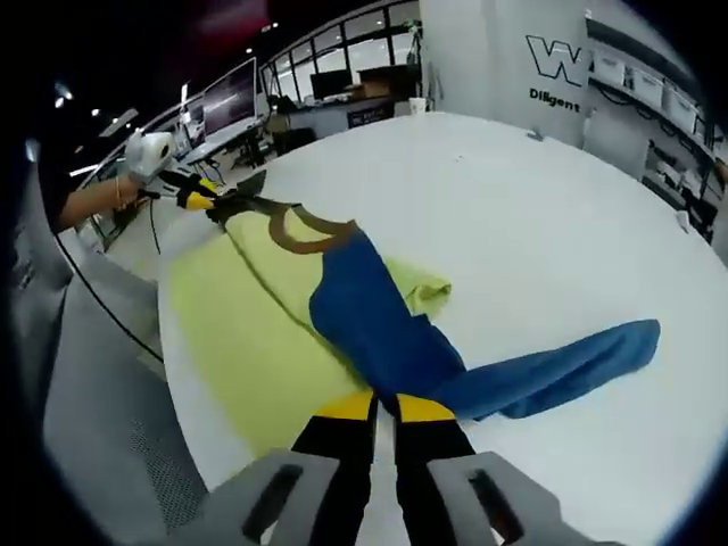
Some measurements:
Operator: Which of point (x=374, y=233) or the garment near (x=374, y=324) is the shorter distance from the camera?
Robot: garment near (x=374, y=324)
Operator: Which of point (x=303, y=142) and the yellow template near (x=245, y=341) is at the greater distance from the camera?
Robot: point (x=303, y=142)
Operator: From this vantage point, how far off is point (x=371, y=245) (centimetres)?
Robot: 23.4
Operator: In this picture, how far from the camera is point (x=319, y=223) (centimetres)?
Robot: 28.6
